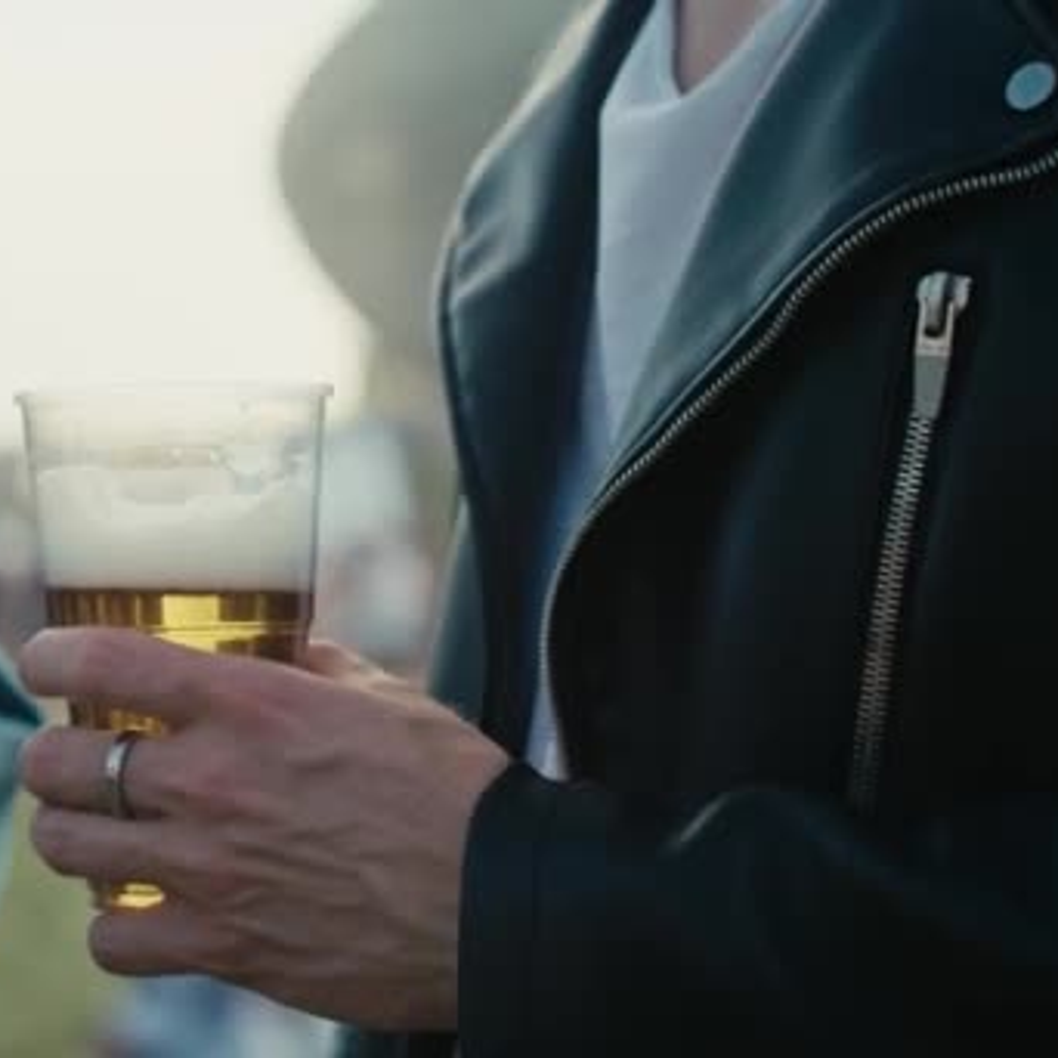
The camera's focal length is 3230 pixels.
From the camera, how far is the white beer foam seen at (174,530) in m?
0.949
Compute the depth of the zipper pull seen at (935,338) in camera coordinates. Use m.
0.913
need distance the zipper pull seen at (935,338) to the leather jacket zipper seen at (768,348)
Use m.
0.058
How much distance separates the camera from the leather jacket zipper seen at (768,348) in m?
0.956
